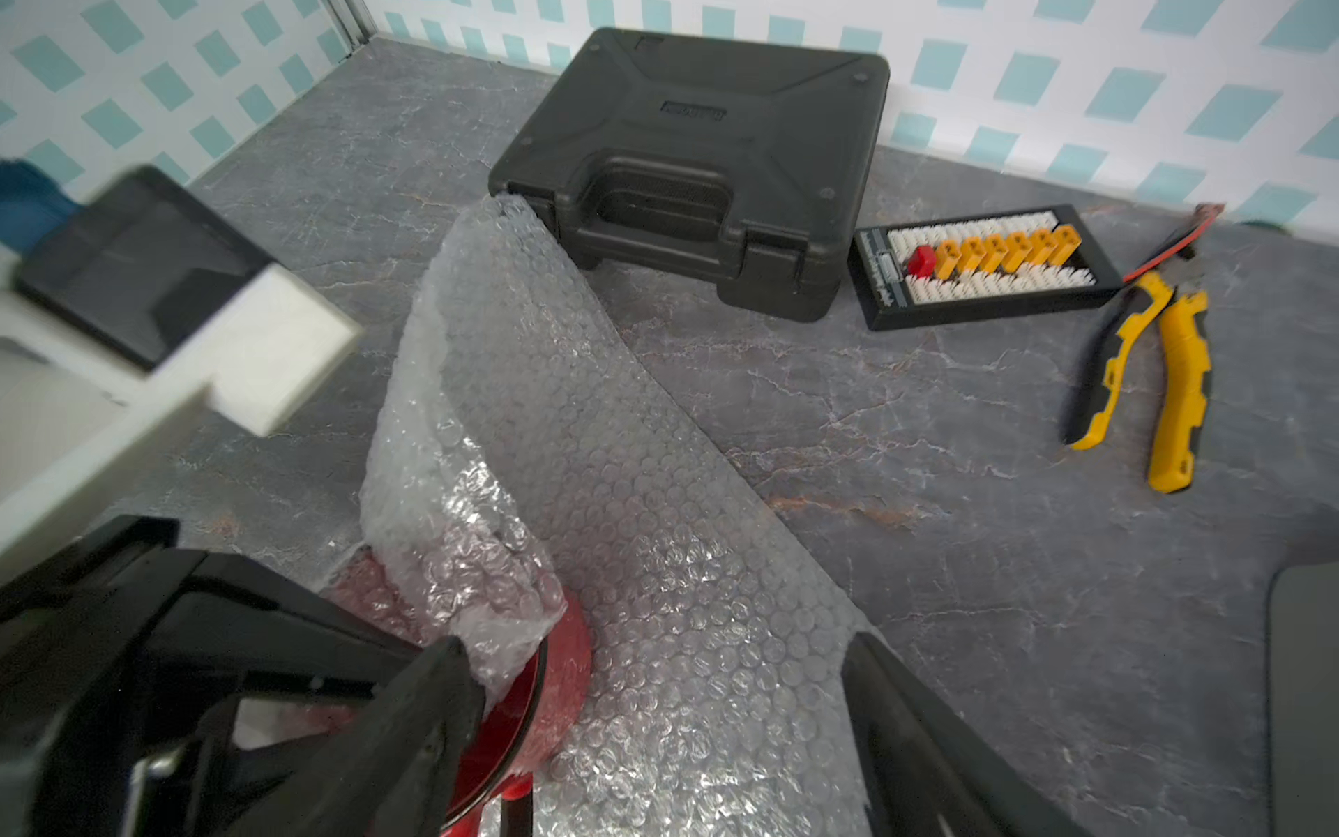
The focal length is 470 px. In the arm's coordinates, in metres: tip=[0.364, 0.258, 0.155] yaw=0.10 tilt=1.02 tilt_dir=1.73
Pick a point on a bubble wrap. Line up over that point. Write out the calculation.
Bubble wrap: pixel (708, 742)
Where the gripper would land: (691, 699)
Offset right in the image ≈ 0.007 m
Offset up in the image ≈ -0.016 m
Image right, in the arm's axes = (cos(yaw), sin(yaw)) = (cos(0.10), sin(0.10)) = (0.995, 0.100)
Image up, in the arm's axes = (-sin(yaw), cos(yaw)) = (-0.100, 0.995)
Move = offset right × image right + offset up × image up = 0.007 × (0.995, 0.100) + (-0.016) × (-0.100, 0.995) = (0.009, -0.015) m
Target = tip + move = (0.364, 0.258) + (0.009, -0.015) = (0.373, 0.243) m
Length of the move = √(0.009² + (-0.015)²) = 0.017 m
Lined up before the move (within 0.02 m)? 0.017 < 0.02, so yes
